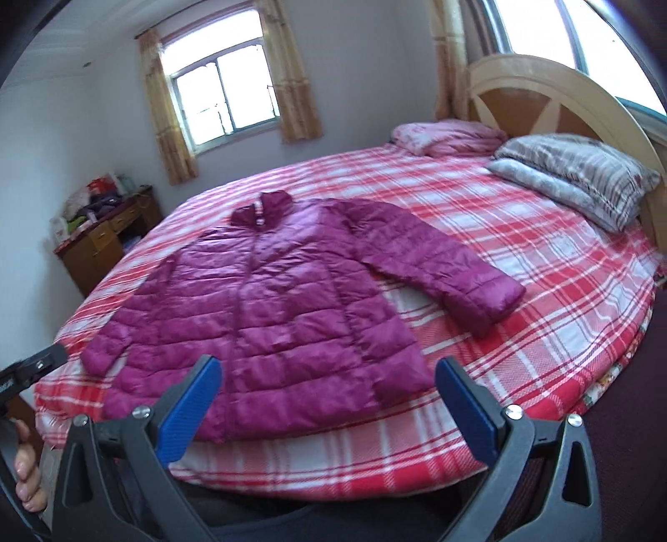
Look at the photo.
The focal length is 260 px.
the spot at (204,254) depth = 498 millimetres.
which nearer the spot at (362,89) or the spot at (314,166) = The spot at (314,166).
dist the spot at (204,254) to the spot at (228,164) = 2130 millimetres.
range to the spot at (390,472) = 173 millimetres.
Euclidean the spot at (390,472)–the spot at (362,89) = 2299 millimetres.
